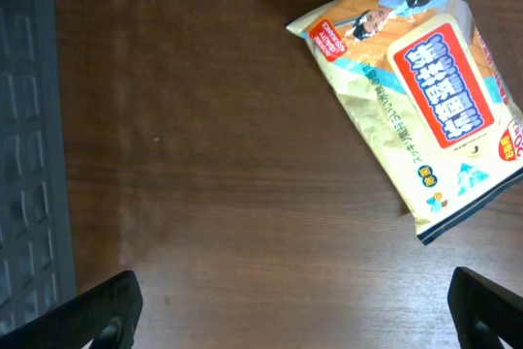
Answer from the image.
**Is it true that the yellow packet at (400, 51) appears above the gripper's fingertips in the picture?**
Yes.

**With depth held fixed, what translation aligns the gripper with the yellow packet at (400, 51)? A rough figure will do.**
Right 8 cm and up 5 cm.

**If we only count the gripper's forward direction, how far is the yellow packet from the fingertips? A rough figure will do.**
18 cm.

